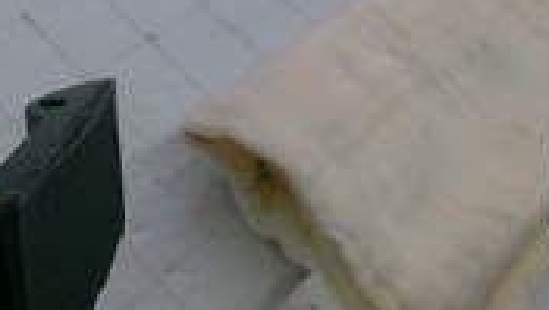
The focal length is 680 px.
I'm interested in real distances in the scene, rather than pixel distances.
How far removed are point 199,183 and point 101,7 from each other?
5.5 cm

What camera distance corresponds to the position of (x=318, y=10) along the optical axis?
0.189 metres

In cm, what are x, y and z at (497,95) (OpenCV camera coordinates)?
(5.5, -1.5, 16.7)

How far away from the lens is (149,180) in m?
0.152

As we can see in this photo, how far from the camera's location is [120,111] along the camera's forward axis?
0.519 feet

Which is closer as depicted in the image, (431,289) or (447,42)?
(431,289)

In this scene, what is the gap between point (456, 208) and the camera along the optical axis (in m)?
0.148

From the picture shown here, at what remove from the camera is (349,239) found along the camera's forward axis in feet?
0.425

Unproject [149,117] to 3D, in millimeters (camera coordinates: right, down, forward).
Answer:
(-29, -9, 159)

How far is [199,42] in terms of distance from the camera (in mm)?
173

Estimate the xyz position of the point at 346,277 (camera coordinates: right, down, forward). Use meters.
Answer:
(0.013, 0.023, 0.130)

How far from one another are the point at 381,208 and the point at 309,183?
20mm

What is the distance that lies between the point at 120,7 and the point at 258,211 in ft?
0.220

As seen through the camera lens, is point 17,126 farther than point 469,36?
No

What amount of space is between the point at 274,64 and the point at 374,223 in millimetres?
42

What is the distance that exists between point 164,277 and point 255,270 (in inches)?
0.75

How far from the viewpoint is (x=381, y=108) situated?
156 mm

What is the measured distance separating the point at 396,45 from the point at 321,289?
0.066m

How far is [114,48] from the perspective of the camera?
16.7cm

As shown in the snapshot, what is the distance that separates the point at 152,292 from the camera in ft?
0.457
